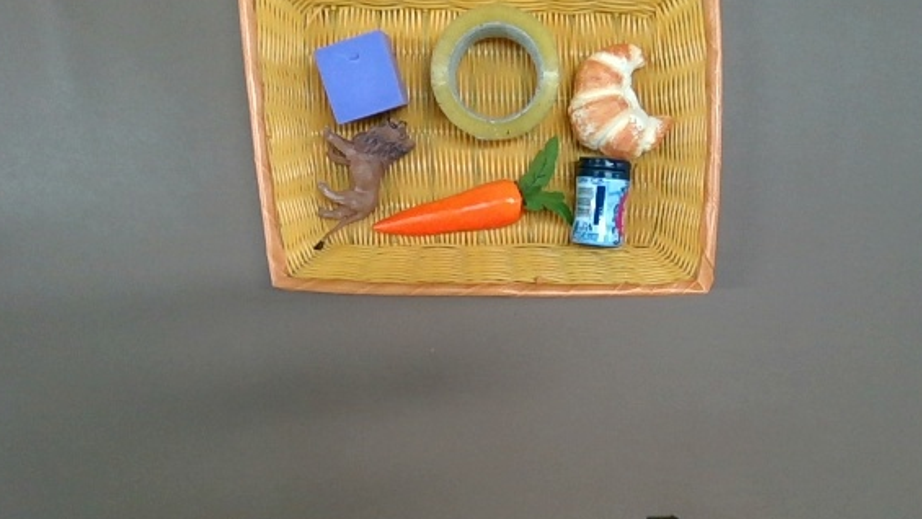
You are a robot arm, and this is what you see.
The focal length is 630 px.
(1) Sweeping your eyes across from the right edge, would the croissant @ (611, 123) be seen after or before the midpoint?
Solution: before
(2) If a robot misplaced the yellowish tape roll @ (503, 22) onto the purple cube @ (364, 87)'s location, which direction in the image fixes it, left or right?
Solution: right
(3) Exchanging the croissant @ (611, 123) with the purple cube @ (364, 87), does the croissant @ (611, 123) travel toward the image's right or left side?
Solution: left
